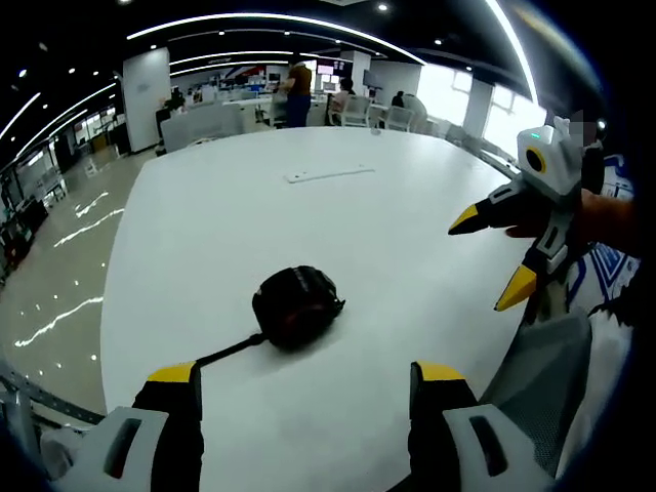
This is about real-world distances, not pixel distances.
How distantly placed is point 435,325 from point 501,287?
223 mm

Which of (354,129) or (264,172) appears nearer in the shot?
(264,172)

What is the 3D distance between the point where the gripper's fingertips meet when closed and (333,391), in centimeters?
12.2

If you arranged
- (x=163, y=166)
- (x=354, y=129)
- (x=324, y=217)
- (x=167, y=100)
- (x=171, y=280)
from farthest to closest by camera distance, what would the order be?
(x=167, y=100) → (x=354, y=129) → (x=163, y=166) → (x=324, y=217) → (x=171, y=280)

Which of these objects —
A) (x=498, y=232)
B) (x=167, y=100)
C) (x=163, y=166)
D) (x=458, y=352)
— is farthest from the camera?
(x=167, y=100)

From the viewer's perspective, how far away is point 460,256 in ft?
1.22

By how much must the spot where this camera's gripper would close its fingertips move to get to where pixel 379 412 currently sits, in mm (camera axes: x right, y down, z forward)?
(67, 106, 70)

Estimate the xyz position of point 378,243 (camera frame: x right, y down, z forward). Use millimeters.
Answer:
(113, -29, 376)

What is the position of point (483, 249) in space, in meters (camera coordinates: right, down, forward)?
(0.397, -0.024, 0.401)

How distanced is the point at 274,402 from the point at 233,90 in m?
6.36

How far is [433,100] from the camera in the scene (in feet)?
12.73

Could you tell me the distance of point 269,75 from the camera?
13.713 feet

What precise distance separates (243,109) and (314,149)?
2.61 m

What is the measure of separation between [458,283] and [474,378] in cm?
17.2

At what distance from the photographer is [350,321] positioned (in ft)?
0.87

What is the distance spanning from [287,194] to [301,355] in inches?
13.91

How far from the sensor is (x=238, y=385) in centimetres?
19.8

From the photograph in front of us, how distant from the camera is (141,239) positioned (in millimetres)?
339

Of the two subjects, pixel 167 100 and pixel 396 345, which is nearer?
pixel 396 345

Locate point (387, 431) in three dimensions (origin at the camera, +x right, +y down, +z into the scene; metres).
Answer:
(0.078, 0.183, 0.170)

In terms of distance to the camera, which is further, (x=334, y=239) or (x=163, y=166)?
(x=163, y=166)

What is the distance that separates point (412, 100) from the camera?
3007 mm

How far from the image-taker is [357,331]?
25.6 cm

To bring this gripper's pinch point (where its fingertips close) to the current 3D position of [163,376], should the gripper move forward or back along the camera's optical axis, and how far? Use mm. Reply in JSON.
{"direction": "back", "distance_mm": 51}

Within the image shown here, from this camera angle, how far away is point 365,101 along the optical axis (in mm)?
2809

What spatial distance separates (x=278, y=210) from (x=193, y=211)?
0.19m

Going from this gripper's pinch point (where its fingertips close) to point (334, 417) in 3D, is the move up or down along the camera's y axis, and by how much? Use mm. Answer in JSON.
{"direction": "down", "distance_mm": 105}
